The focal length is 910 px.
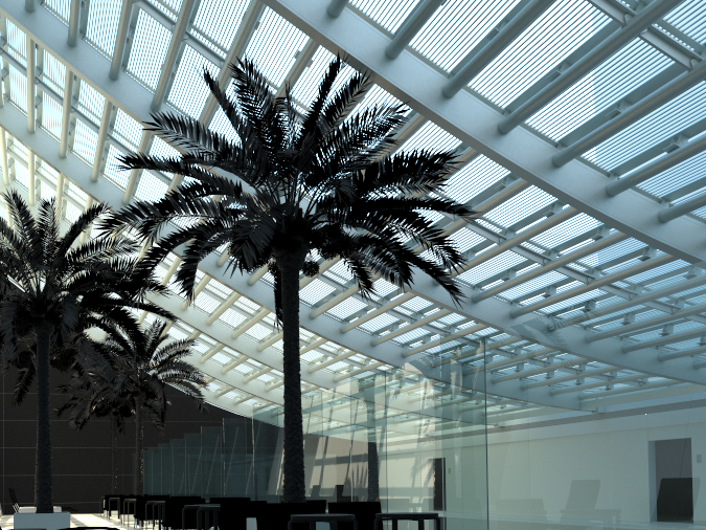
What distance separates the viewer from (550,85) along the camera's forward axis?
41.3 ft

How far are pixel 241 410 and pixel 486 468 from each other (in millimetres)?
33768

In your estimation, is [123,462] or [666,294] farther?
[123,462]

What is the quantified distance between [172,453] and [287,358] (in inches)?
650

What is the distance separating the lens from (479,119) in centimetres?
1377

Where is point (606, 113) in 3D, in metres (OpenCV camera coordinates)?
(3.39, -1.96, 13.22)

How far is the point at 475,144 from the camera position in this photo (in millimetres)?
13785

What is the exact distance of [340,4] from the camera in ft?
42.8

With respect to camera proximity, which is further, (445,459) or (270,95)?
(270,95)

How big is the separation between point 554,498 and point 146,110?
12900mm

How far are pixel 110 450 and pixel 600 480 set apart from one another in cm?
3583

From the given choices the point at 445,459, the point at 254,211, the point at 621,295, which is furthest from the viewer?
the point at 254,211

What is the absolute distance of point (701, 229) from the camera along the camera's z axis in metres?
14.7

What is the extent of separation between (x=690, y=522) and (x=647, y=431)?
0.83 meters

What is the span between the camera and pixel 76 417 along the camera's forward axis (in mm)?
36391

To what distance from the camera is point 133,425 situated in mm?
40938

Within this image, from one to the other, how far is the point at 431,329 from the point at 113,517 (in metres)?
16.7

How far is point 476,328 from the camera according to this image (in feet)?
71.1

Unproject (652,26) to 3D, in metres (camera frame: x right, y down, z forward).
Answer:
(3.32, -2.58, 11.22)

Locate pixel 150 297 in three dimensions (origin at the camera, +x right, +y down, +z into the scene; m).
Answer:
(-6.63, 1.05, 29.90)

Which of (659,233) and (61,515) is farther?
(61,515)

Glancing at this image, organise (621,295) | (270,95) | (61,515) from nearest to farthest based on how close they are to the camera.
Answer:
(621,295) → (270,95) → (61,515)

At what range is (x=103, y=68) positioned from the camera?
18438mm
